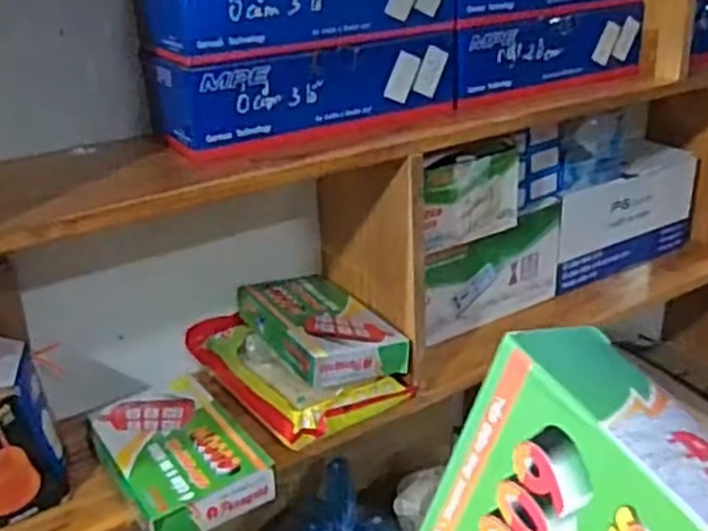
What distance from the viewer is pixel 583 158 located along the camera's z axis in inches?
37.60

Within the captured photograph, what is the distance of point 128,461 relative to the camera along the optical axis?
0.711 meters

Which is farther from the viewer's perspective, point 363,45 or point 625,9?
point 625,9

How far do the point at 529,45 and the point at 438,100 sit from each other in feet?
0.437

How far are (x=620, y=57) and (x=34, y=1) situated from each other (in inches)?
26.15

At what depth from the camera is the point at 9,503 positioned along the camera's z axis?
0.686 m

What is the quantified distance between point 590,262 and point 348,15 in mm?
543

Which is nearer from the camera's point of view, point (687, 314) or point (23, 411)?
point (23, 411)

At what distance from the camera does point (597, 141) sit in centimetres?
95.3

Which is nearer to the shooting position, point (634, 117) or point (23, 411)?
point (23, 411)

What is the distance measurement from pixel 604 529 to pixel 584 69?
802 mm

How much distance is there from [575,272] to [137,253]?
586mm

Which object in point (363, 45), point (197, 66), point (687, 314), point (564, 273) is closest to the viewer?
point (197, 66)

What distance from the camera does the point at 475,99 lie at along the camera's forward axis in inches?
32.31

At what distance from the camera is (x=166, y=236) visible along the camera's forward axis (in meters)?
0.863

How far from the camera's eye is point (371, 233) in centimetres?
82.6

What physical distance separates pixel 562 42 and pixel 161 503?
652 millimetres

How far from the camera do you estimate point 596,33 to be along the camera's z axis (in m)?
0.886

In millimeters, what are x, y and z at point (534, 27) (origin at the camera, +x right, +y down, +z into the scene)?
(203, -268, 830)

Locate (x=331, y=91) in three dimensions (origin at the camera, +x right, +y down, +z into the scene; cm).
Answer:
(-2.1, -16.8, 71.9)

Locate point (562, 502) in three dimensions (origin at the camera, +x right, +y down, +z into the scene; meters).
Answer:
(0.056, 0.063, 0.199)

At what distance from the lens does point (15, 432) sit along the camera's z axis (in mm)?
678

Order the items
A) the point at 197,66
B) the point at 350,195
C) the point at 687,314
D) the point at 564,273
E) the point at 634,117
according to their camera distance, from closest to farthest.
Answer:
the point at 197,66, the point at 350,195, the point at 564,273, the point at 634,117, the point at 687,314
